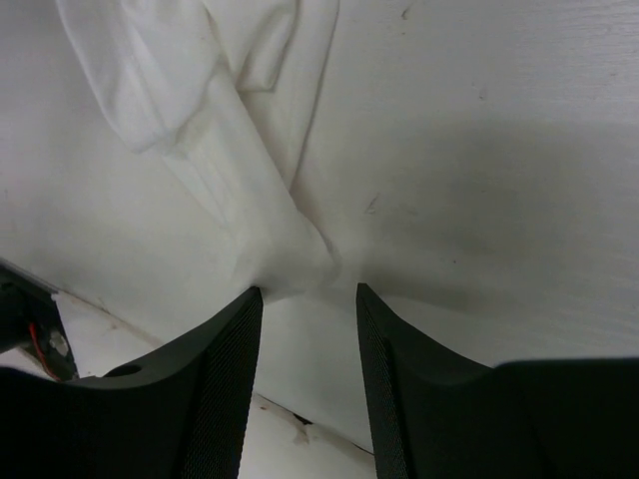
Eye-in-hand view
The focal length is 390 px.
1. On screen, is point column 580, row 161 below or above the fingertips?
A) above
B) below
A) above
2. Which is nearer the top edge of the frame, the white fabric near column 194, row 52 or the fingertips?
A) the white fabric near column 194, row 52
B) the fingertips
A) the white fabric near column 194, row 52
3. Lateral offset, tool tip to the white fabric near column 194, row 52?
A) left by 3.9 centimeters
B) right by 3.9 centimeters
A) left by 3.9 centimeters
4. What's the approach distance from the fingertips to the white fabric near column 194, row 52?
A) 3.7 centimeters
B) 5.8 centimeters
B) 5.8 centimeters
